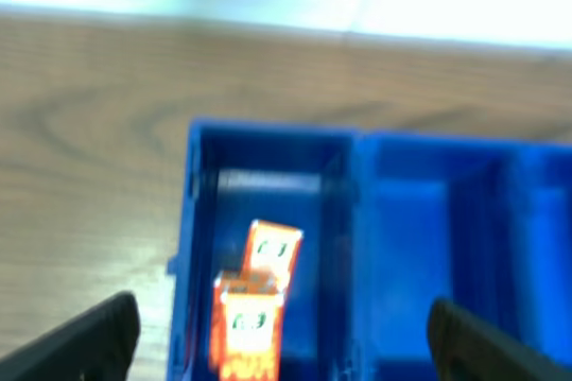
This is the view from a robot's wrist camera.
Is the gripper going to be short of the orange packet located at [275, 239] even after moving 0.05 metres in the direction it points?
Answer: yep
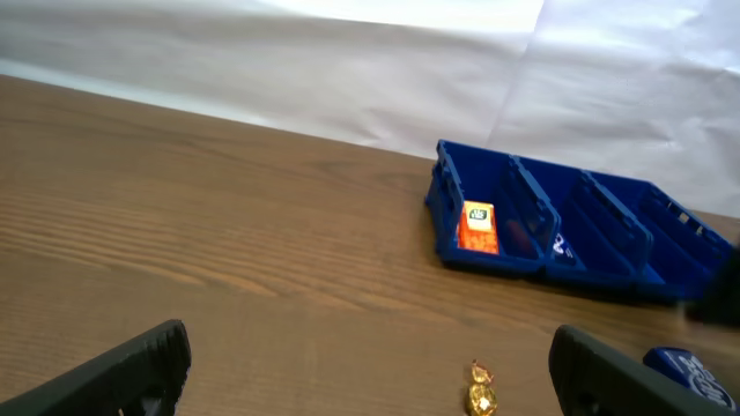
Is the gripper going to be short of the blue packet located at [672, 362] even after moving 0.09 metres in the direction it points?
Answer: yep
